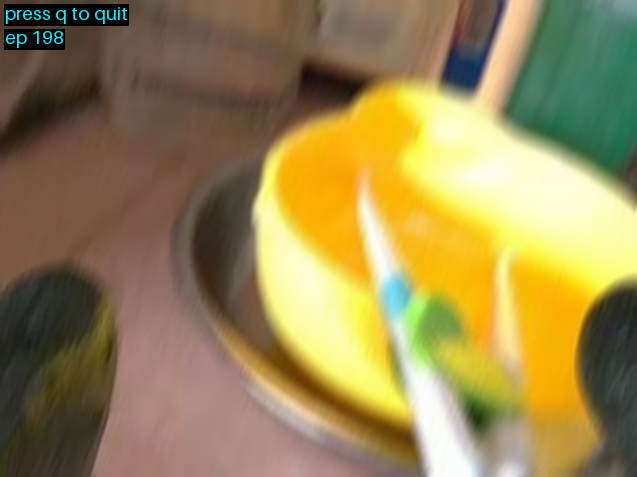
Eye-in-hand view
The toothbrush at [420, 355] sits 0.124 m from the camera.
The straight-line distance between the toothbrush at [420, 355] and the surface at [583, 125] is 0.231 m.
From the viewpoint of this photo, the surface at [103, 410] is 0.091 m away.
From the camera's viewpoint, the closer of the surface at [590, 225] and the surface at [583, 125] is the surface at [590, 225].
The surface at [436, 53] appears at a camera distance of 0.330 m.
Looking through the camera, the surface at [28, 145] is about 0.284 m away.
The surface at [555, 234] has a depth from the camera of 0.220 m.
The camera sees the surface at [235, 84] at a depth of 0.310 m.
